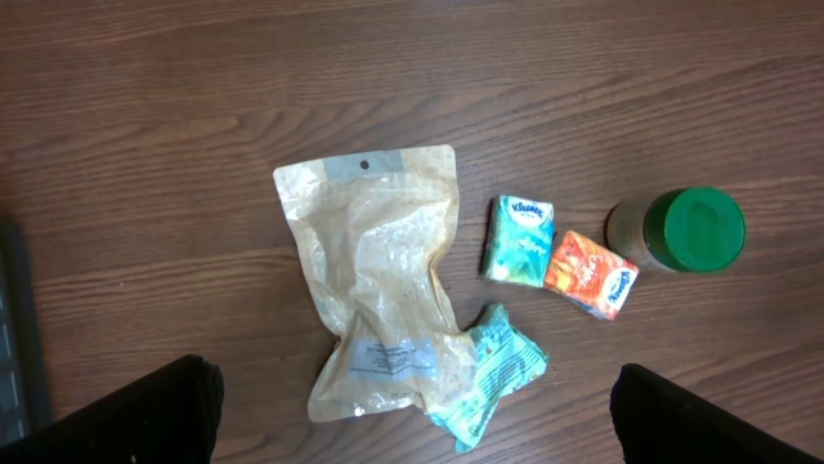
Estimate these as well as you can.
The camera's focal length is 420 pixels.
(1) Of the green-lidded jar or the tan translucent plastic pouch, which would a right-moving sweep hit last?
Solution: the green-lidded jar
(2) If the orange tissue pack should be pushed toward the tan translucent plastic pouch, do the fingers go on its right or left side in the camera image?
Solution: right
